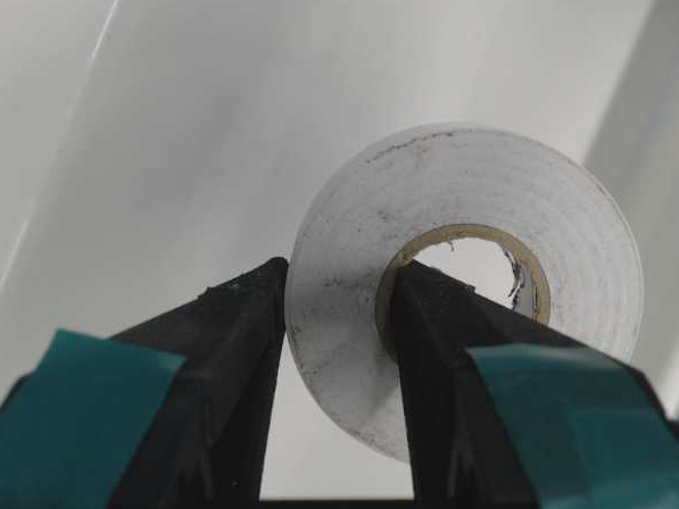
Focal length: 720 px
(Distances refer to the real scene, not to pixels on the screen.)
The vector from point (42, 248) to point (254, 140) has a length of 0.077 m.
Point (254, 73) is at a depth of 0.234 m.
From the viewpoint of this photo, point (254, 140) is 0.235 m away.
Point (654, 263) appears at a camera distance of 0.224 m.
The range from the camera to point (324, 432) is 0.242 m.
